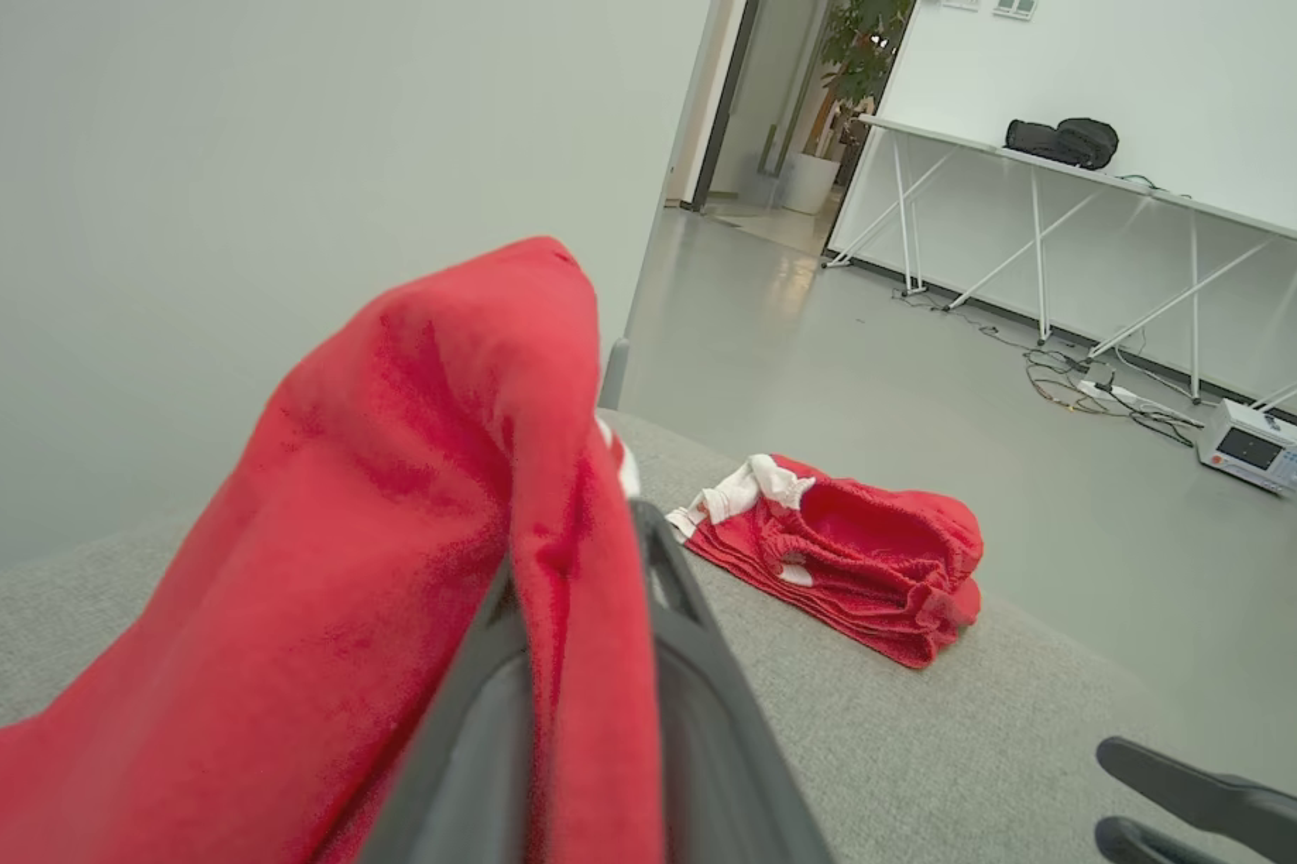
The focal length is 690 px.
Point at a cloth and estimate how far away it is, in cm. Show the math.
Position in the image: (863, 552)
Endpoints: (729, 477), (979, 608)
Apparent size = sqrt((979 - 729)^2 + (608 - 477)^2) = 282 px
Actual size ≈ 15.8 cm
Depth = focal length * actual size / apparent size = 690 * 15.8 / 282 = 38.7 cm
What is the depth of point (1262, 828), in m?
0.160
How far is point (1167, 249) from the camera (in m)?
2.575
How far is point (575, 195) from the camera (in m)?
0.863
